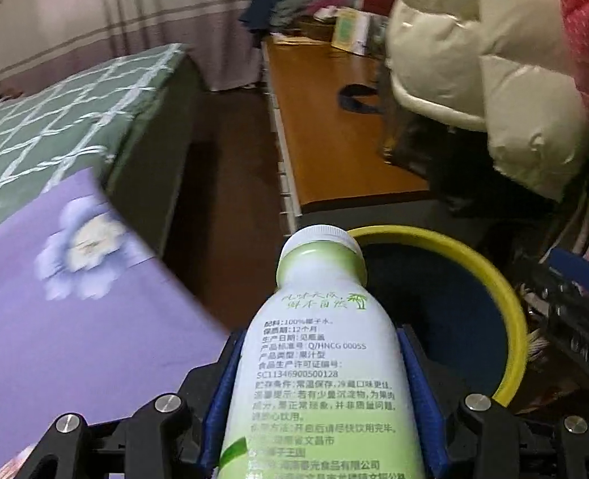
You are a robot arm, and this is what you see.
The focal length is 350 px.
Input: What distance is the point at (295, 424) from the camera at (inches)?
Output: 2.8 in
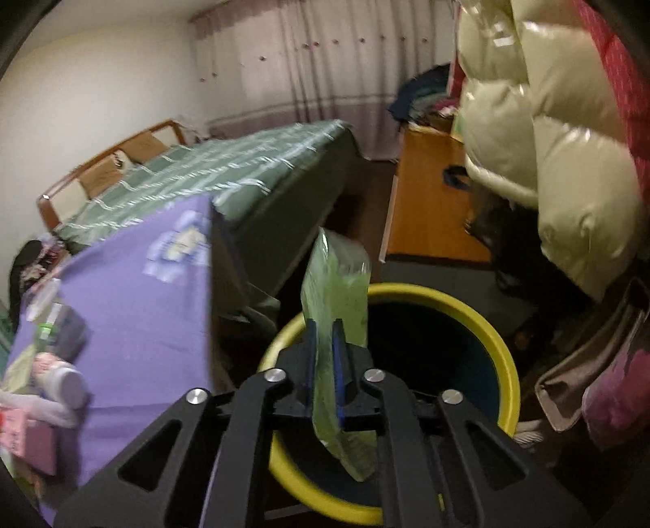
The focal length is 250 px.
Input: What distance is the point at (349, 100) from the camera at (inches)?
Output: 88.5 in
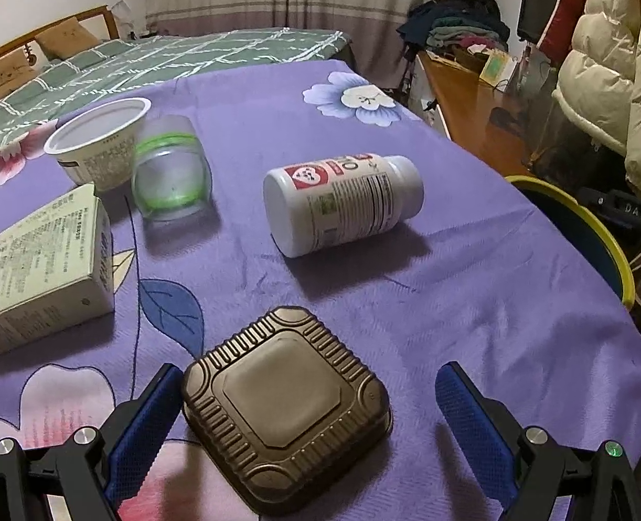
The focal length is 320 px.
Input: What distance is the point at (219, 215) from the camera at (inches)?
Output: 7.7 in
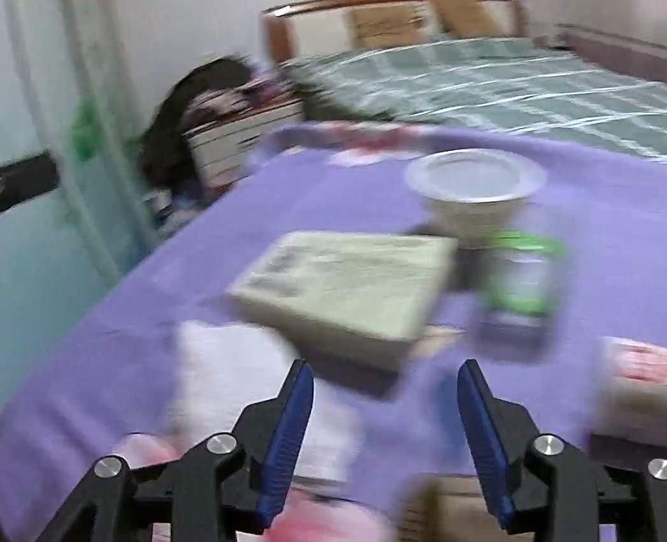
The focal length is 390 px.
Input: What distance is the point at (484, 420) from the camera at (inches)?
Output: 3.3 in
